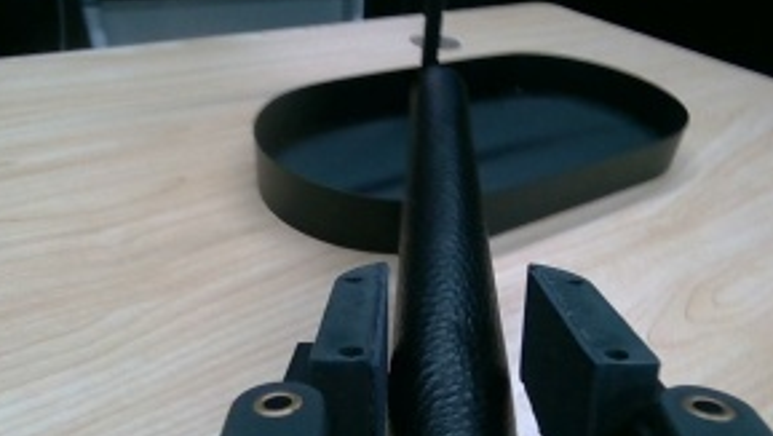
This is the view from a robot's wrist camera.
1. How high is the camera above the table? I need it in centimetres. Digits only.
16.4
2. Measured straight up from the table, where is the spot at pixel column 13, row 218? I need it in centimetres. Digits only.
0.0
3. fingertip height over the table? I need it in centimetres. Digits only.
8.9
